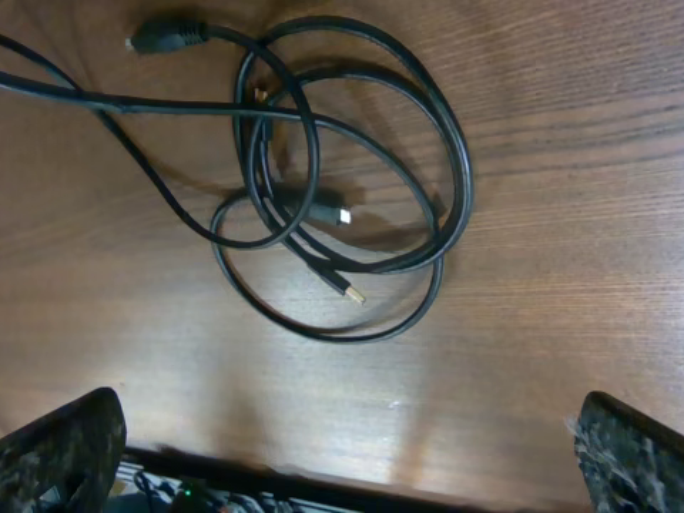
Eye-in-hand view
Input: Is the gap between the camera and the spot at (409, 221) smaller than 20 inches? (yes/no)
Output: Yes
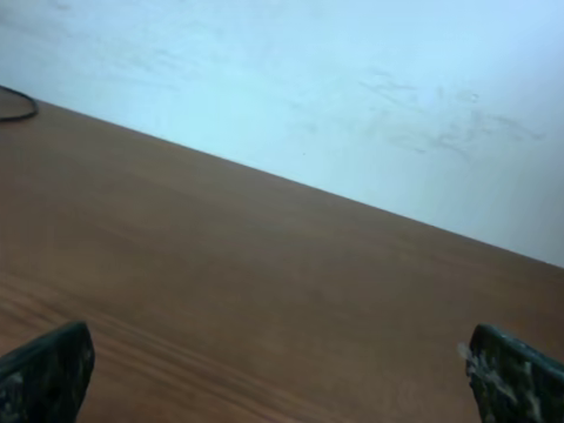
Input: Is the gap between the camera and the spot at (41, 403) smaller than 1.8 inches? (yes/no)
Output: No
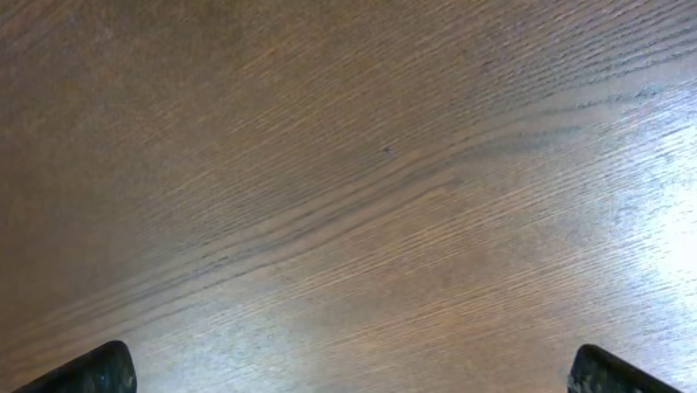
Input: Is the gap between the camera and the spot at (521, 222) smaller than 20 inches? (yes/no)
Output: Yes
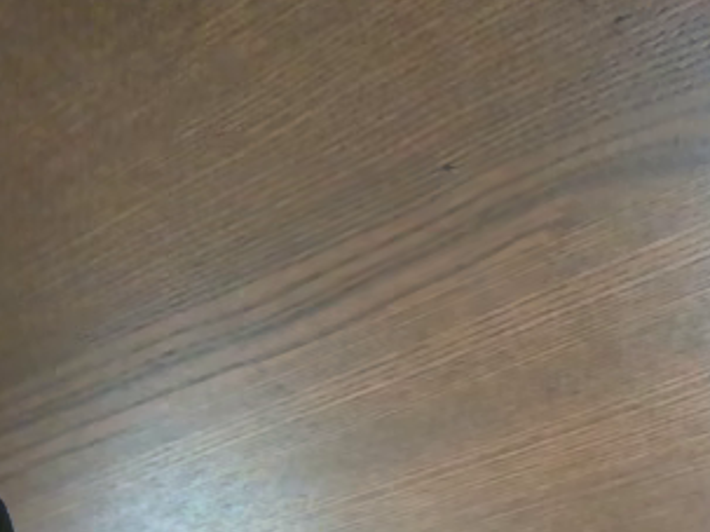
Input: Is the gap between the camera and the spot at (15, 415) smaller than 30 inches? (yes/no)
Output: Yes
